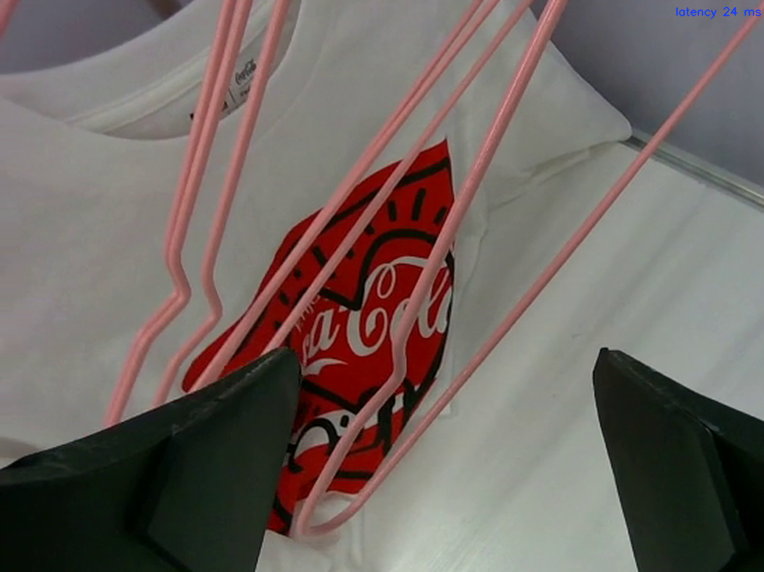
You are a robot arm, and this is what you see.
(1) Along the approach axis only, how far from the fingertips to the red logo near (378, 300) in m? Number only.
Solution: 0.189
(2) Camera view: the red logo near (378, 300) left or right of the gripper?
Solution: left
